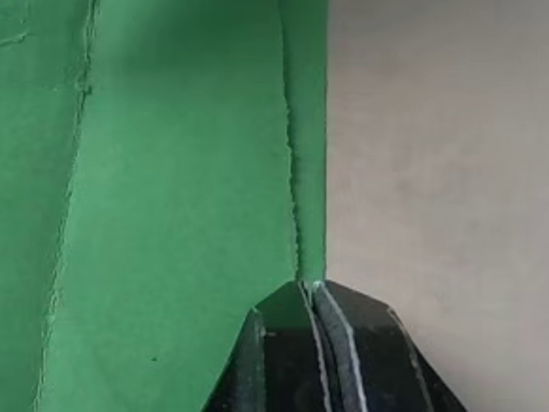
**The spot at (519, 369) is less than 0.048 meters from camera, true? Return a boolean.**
false

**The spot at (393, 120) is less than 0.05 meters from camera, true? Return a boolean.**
false

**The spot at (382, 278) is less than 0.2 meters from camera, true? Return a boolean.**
true

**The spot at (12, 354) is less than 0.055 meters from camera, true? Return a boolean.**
false

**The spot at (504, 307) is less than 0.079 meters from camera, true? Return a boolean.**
false

